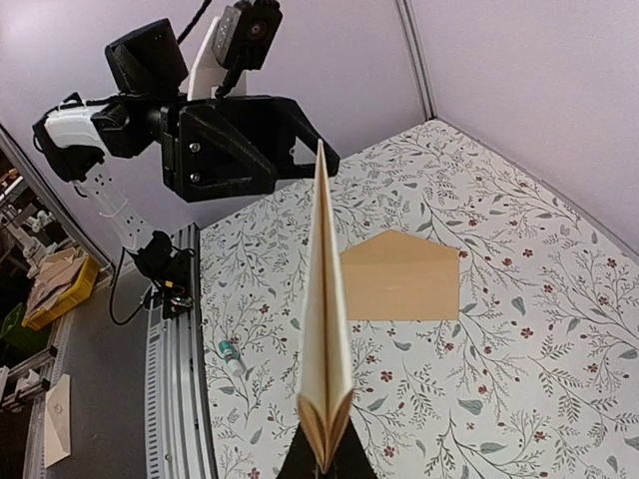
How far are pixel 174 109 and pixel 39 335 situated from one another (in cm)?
109.1

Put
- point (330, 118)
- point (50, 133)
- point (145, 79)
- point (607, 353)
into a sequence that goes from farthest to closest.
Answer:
point (330, 118) → point (50, 133) → point (607, 353) → point (145, 79)

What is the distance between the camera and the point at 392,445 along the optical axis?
1.165 feet

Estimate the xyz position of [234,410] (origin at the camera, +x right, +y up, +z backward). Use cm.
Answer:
(-13.2, -26.2, -46.0)

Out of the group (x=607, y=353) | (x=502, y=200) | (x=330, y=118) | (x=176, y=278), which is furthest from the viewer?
(x=330, y=118)

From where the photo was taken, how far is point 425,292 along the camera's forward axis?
1.632 feet

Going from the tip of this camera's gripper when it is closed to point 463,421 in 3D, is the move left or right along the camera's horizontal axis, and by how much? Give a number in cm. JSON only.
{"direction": "right", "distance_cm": 17.0}

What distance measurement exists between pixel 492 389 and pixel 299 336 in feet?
0.98

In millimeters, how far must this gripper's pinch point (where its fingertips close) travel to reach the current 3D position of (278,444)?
389

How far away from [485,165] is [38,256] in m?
1.64

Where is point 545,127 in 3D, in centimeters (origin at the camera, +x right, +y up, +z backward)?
(40.4, 19.8, -49.9)

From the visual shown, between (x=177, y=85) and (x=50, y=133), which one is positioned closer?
(x=177, y=85)

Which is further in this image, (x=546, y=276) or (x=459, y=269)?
(x=459, y=269)

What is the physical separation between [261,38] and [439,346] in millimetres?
415

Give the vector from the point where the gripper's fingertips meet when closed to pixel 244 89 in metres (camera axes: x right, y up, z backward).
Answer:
(-0.060, 0.166, -0.146)

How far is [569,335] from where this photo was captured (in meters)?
0.36

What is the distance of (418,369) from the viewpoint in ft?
1.37

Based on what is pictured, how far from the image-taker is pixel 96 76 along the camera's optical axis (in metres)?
0.59

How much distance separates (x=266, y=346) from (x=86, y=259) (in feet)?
2.32

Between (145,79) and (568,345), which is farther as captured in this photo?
(568,345)

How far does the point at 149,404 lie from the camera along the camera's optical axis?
51.0 cm

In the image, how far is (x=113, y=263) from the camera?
0.88 m

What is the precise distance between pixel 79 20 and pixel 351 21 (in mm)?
634

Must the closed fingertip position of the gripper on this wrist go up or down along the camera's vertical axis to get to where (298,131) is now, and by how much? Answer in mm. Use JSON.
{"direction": "up", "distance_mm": 129}

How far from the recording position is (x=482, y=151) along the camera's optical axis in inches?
27.12

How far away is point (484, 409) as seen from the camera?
1.129 ft

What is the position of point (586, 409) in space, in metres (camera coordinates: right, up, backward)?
(0.317, -0.206, -0.284)
